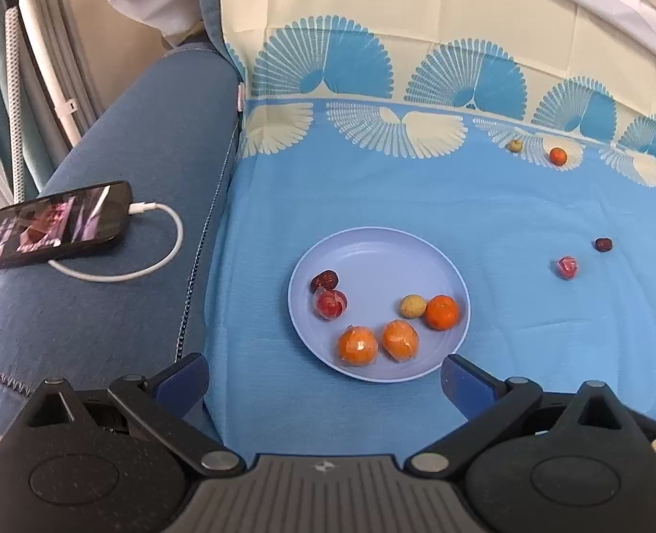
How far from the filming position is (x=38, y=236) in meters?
0.226

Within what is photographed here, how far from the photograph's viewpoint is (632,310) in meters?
0.379

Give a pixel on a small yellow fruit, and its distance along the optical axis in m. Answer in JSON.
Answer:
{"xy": [411, 306], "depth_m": 0.376}

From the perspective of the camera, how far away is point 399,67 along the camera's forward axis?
594 mm

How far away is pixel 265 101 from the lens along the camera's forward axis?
0.612 meters

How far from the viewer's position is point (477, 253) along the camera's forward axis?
452mm

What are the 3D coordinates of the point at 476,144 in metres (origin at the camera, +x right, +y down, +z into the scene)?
(0.283, -0.234, 0.612)

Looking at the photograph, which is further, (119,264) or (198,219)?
(198,219)

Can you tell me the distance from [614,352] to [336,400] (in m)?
0.367

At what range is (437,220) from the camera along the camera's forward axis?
48.9 centimetres

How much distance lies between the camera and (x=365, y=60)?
583 millimetres

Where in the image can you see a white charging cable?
[168, 259]

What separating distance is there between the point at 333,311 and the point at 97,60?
937 millimetres

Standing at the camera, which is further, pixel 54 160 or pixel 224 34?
pixel 54 160

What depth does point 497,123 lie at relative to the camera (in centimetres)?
65.1

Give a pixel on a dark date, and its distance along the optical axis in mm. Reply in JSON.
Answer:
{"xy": [323, 280], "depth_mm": 396}

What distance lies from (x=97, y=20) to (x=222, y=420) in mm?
982

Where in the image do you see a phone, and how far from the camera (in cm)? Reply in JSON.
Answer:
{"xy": [53, 226], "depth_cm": 23.6}

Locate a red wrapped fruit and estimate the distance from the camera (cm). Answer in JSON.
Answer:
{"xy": [330, 304], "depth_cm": 36.8}

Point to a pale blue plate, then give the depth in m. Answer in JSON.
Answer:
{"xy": [376, 257], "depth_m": 0.433}

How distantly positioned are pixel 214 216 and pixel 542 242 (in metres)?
0.472

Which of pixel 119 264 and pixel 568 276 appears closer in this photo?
pixel 119 264

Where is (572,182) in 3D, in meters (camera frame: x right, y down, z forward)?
(0.468, -0.162, 0.553)
